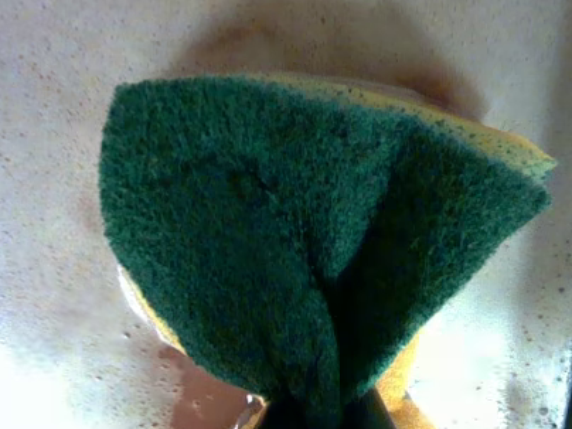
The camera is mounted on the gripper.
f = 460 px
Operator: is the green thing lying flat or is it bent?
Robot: it's bent, with a deep crease where it's pinched near the bottom.
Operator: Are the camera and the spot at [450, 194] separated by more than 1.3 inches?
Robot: Yes
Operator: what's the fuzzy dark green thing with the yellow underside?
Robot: a scrubbing sponge
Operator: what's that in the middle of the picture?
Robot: it's a kitchen sponge with a scouring pad side.
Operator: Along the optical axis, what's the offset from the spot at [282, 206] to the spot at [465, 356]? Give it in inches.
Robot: Approx. 1.2 inches
